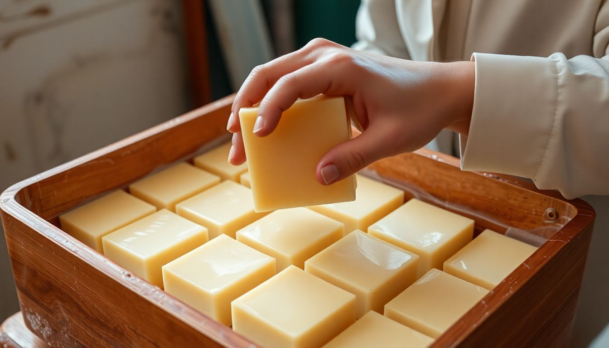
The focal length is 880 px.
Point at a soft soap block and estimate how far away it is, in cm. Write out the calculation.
Location: (296, 155)
Edges: (264, 211), (329, 97)
Size in the image = √((329 − 264)² + (211 − 97)²) = 131 px
True size ≈ 9.5 cm
Depth = focal length × true size / size in the image = 880 × 9.5 / 131 = 63.8 cm
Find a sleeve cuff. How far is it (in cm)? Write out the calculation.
Location: (509, 114)
Edges: (496, 171), (524, 56)
Size in the image = √((524 − 496)² + (171 − 56)²) = 118 px
True size ≈ 8.5 cm
Depth = focal length × true size / size in the image = 880 × 8.5 / 118 = 63.4 cm
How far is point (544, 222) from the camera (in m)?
0.701
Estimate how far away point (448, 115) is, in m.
0.630
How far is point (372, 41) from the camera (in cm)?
87.5
